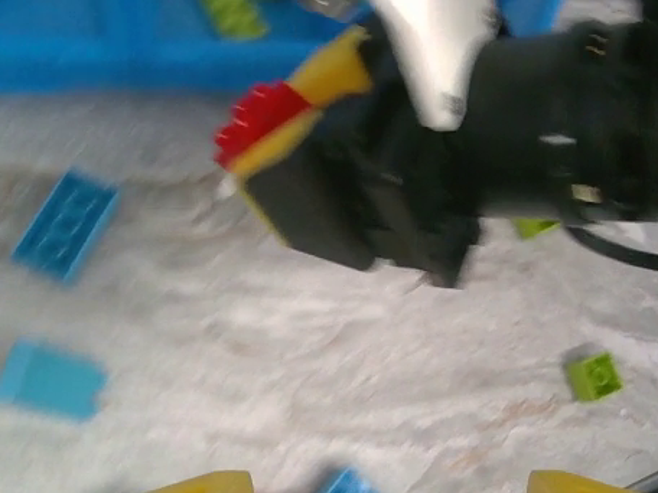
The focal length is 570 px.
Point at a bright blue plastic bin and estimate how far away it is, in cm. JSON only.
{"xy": [88, 15], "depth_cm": 37.8}
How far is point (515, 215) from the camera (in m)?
0.18
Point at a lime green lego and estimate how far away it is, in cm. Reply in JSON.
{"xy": [235, 18], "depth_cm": 40.9}
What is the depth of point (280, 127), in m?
0.23
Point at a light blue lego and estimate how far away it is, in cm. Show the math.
Position in the image: (55, 245)
Edges: (40, 271), (94, 182)
Size in the image = sqrt((94 - 40)^2 + (271 - 182)^2) = 104 px
Real size: about 6.0 cm
Depth = focal length * real size / size in the image = 570 * 6.0 / 104 = 32.9 cm
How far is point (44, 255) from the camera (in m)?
0.32
